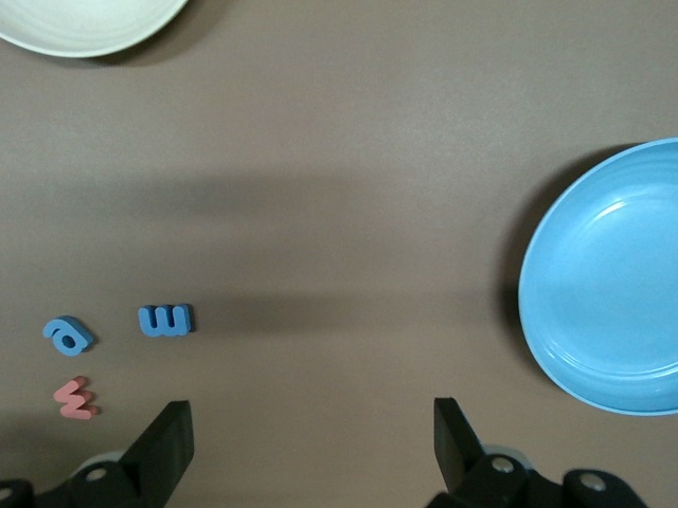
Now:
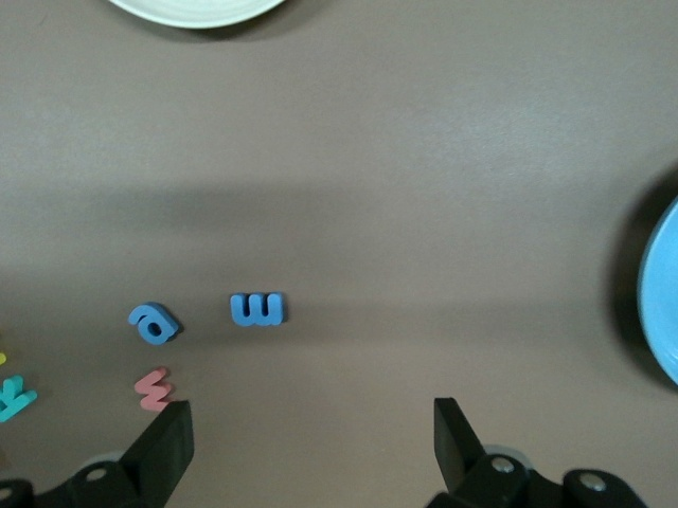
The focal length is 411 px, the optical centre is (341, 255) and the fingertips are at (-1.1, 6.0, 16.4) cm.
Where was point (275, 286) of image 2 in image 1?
[180, 299]
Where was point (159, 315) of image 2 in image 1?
[72, 329]
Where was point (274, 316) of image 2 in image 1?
[181, 327]
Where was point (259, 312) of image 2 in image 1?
[165, 324]
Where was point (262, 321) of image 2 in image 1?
[169, 332]
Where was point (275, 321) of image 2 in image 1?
[182, 331]
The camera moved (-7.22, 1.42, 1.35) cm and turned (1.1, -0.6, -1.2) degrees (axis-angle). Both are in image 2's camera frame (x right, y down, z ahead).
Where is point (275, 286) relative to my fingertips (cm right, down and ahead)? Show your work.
Match in image 1: (180, 299)
Lens distortion: small
Corrected for the turn = (180, 299) rotated by (-1.1, 0.6, 1.2) degrees = (184, 303)
Shift in x = 184 - 275 = -91 px
Pixels from centre = 184 - 341 = -157 px
Depth = (focal length * move right - pixels from centre * move ahead) / shift = (411 * (-7.22) - (-157) * 1.35) / (-91) = (-2967.42 - (-211.95)) / (-91) = -2755.47 / (-91) = 30.3 cm
Right of the camera = (x - centre x) * depth / focal length = (275 - 341) * 30.3 / 411 = -4.9 cm
Down from the camera = (y - centre y) * depth / focal length = (286 - 255) * 30.3 / 411 = 2.3 cm
Offset = (right, down, depth) - fingertips = (-4.9, 2.3, 30.3) - (-1.1, 6.0, 16.4) = (-3.8, -3.7, 13.9) cm
Between the fingers? no
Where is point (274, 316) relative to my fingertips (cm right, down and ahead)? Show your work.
Match in image 1: (181, 327)
Lens distortion: small
Corrected for the turn = (181, 327) rotated by (-1.1, 0.6, 1.2) degrees = (184, 332)
Shift in x = 184 - 274 = -90 px
Pixels from centre = 184 - 341 = -157 px
Depth = (focal length * move right - pixels from centre * move ahead) / shift = (411 * (-7.22) - (-157) * 1.35) / (-90) = (-2967.42 - (-211.95)) / (-90) = -2755.47 / (-90) = 30.6 cm
Right of the camera = (x - centre x) * depth / focal length = (274 - 341) * 30.6 / 411 = -5.0 cm
Down from the camera = (y - centre y) * depth / focal length = (316 - 255) * 30.6 / 411 = 4.5 cm
Offset = (right, down, depth) - fingertips = (-5.0, 4.5, 30.6) - (-1.1, 6.0, 16.4) = (-3.9, -1.5, 14.2) cm
Between the fingers? no
